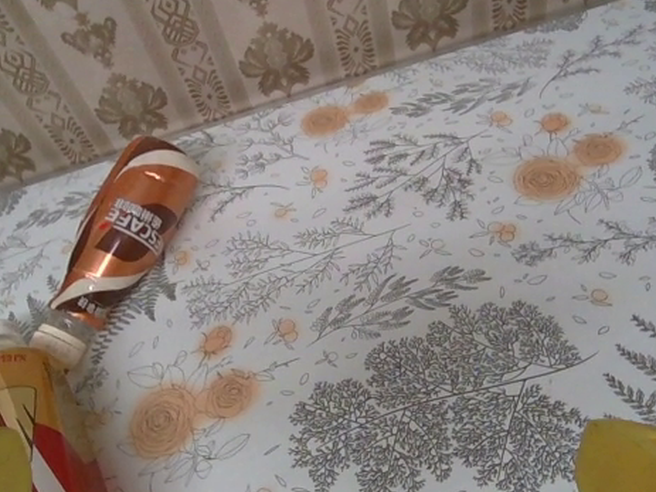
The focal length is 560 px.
Query: Distance of the spot at x=312, y=285 from camera < 0.6 meters?
(a) Yes (b) No
Result: a
Query: Estimate the distance between the camera and the spot at x=217, y=253.
(a) 0.39 meters (b) 0.85 meters
Result: a
Query: How much distance separates the camera from the spot at x=159, y=17?
(a) 0.22 meters (b) 0.45 meters
Result: b
Query: I'd like the distance from the camera to the spot at x=133, y=196.
(a) 1.73 meters (b) 1.03 meters (c) 0.36 meters (d) 0.61 meters
Result: c
Query: Roughly how far is the spot at x=133, y=196 from the spot at x=159, y=17 in the actual scene?
(a) 0.39 meters (b) 0.18 meters (c) 1.80 meters (d) 0.83 meters
Result: b
Query: Could you tell me how far apart the spot at x=78, y=431 and the spot at x=612, y=223 really are?
(a) 0.32 meters (b) 0.45 meters
Result: a
Query: Which is farther away in this picture, the spot at x=78, y=431 or the spot at x=612, y=223?
(a) the spot at x=78, y=431 (b) the spot at x=612, y=223
Result: b
